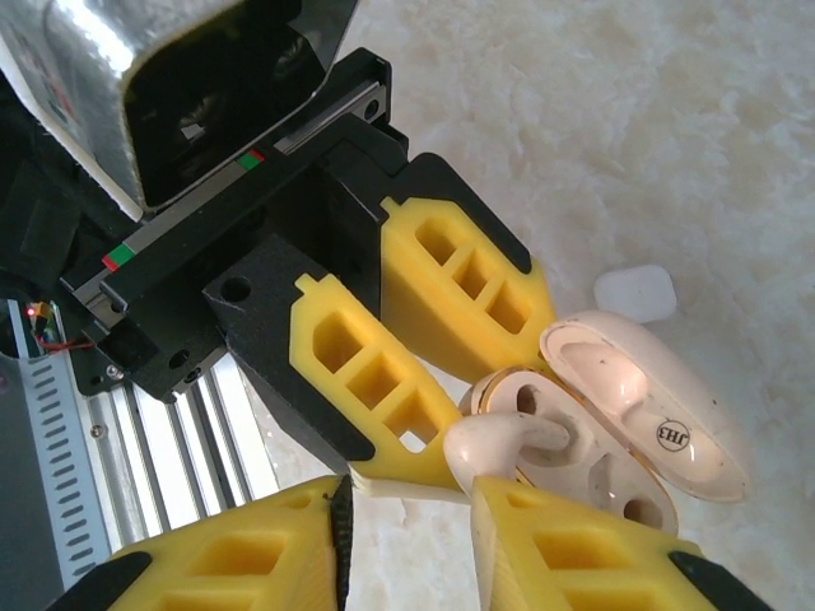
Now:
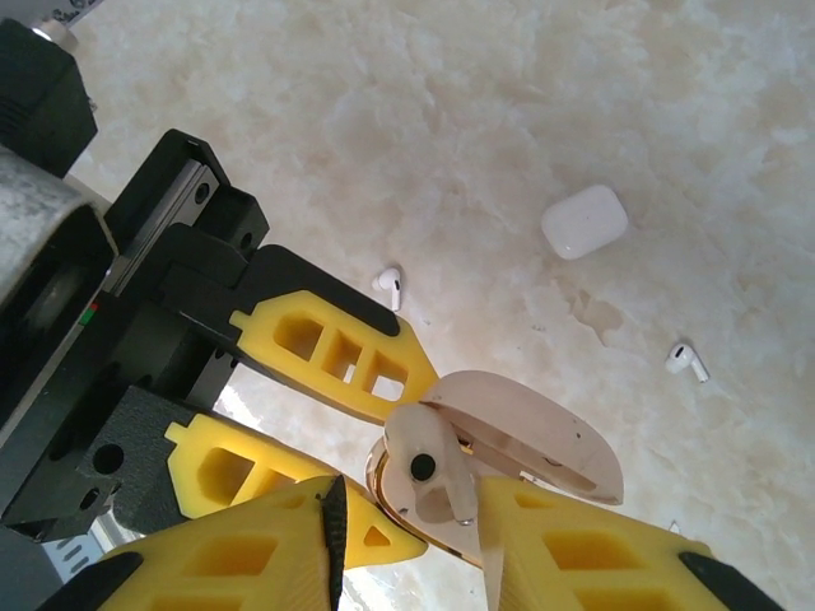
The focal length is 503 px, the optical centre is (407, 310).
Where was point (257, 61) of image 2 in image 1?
hidden
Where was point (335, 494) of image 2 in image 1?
on the gripper
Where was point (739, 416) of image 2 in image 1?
[740, 520]
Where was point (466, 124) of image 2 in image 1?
[547, 178]
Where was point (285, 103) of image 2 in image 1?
hidden
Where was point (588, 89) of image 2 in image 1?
[666, 178]
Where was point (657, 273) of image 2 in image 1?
[692, 361]
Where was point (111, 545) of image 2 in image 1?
[102, 473]
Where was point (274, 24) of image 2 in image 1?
[395, 45]
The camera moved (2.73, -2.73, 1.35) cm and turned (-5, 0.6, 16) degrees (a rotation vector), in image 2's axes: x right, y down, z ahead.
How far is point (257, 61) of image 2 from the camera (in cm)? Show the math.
Match in image 1: hidden, so can't triangulate
Estimated depth ≈ 44.4 cm
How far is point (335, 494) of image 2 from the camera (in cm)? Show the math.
Match in image 1: it moves with the camera, so can't triangulate
Estimated depth ≈ 8.6 cm
